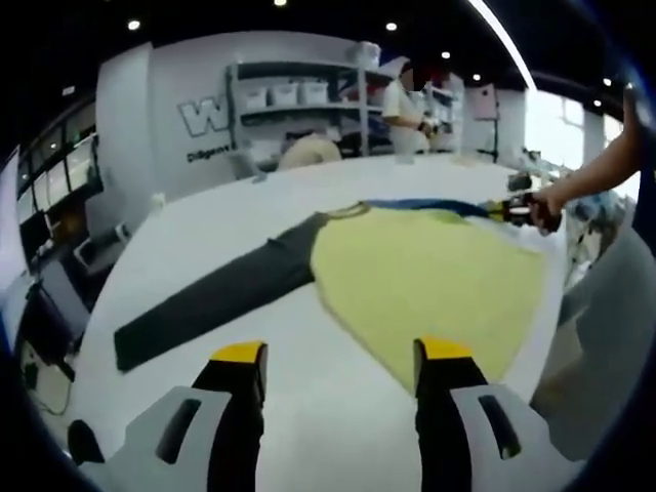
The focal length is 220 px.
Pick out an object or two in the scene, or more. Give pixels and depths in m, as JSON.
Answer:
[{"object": "desk", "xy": [206, 236], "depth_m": 0.441}, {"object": "yellow shirt", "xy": [425, 283], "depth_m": 0.266}]

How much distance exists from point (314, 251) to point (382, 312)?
0.15m

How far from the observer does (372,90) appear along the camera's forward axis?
2.52 m

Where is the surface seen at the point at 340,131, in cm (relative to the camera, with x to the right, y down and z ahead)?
(10.5, -165.0, 281.5)

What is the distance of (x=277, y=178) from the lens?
2.908 feet

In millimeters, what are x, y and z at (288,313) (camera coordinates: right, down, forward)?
(-52, 77, 243)

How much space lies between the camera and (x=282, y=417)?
0.14 m

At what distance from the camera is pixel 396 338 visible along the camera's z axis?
20.0 cm

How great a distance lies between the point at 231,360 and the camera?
8.1 centimetres

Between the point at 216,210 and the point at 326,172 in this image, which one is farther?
the point at 326,172

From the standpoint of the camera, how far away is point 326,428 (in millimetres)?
128

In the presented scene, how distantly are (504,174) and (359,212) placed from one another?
4.046 feet

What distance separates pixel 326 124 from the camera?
2.70 metres

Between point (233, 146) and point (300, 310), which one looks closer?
point (300, 310)

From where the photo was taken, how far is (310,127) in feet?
8.53

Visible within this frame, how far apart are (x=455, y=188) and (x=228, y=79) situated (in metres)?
2.65

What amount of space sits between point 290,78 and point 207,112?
111.7cm

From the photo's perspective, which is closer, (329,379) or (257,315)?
(329,379)
